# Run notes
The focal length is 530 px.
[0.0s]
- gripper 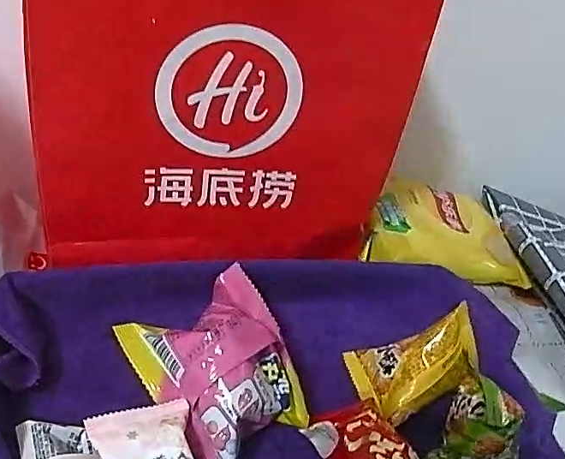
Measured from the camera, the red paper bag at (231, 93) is 30.2 centimetres away.
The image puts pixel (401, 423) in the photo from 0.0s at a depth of 30.7 centimetres.
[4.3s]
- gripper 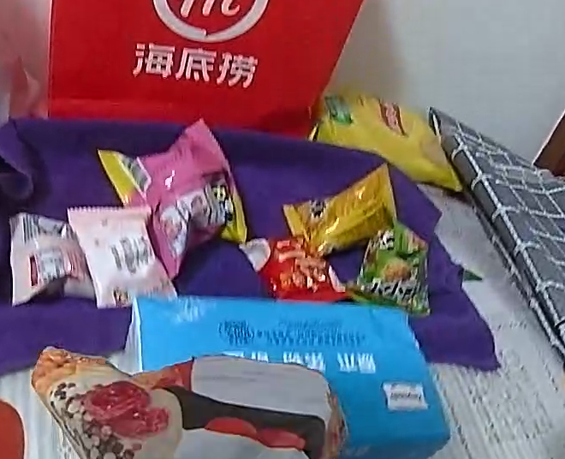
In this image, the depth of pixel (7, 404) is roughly 24.2 centimetres.
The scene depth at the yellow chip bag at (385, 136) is 53.1 centimetres.
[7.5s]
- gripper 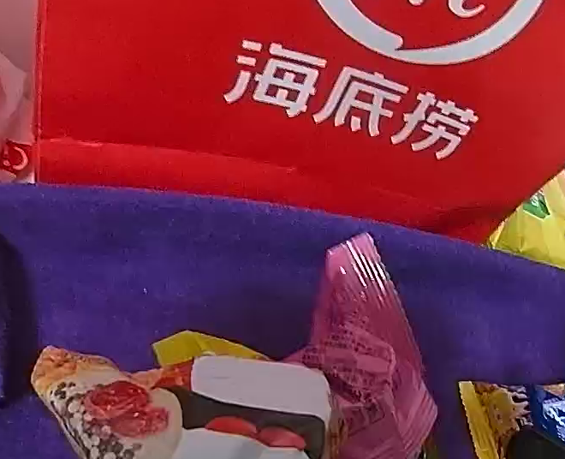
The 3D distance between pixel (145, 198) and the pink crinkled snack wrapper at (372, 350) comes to 10.5 centimetres.
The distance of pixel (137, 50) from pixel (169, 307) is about 10.0 centimetres.
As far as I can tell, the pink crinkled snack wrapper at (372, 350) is 14.5 centimetres from the camera.
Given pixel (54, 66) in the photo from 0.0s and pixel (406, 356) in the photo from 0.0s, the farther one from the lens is pixel (406, 356) in the photo from 0.0s.
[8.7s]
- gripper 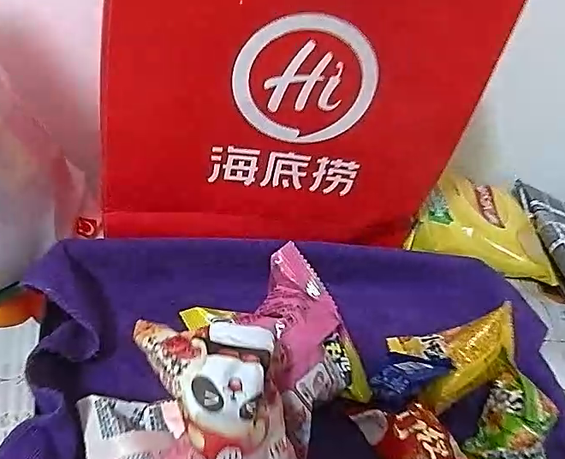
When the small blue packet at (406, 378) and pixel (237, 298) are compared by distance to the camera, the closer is the small blue packet at (406, 378).
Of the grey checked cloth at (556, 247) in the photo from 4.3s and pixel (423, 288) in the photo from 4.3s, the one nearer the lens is pixel (423, 288) in the photo from 4.3s.
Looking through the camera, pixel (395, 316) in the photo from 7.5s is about 17.1 centimetres away.
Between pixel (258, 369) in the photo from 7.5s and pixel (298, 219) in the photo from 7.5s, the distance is 12.6 centimetres.
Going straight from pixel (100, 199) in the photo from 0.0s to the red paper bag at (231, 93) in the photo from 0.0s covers 10.4 centimetres.
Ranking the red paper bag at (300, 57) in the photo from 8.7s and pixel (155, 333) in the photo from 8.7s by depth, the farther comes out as the red paper bag at (300, 57) in the photo from 8.7s.
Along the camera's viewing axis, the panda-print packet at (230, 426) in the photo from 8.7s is 19.8 centimetres out.
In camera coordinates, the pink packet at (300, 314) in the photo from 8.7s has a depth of 27.0 centimetres.
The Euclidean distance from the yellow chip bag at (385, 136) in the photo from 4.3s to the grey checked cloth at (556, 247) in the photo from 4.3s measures 22.4 centimetres.
